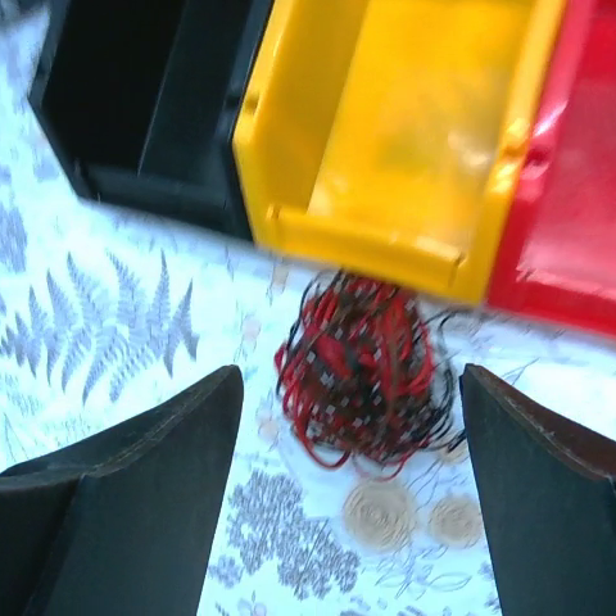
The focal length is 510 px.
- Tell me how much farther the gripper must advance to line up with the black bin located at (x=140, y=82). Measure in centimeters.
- Roughly 22.2 cm ahead of the tips.
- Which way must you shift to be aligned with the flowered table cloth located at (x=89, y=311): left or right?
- For the flowered table cloth located at (x=89, y=311), it's left.
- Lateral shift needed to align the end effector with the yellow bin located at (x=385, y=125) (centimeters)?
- Around 1.7 cm right.
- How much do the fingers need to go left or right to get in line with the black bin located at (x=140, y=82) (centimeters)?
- Something like 13.1 cm left.
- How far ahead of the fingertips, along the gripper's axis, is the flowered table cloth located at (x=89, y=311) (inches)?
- Still 5.1 in.
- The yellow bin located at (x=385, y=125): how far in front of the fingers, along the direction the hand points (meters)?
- Around 0.182 m forward.
